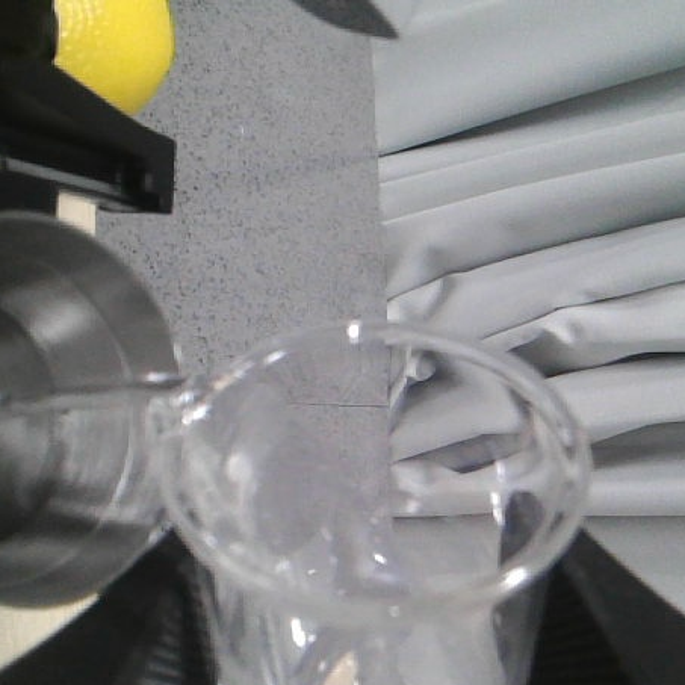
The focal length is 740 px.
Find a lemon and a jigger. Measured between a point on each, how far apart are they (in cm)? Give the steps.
Lemon: pixel (114, 46), depth ≈ 21.3 cm
Jigger: pixel (20, 507), depth ≈ 10.6 cm
Offset across the image ≈ 11.1 cm
Depth offset = 21.3 - 10.6 = 10.7 cm
Total distance = sqrt(offset across the image^2 + depth offset^2) = sqrt(11.1^2 + 10.7^2) = 15.4 cm
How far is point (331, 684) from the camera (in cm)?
8.6
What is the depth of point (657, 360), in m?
0.501
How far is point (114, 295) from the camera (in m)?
0.102
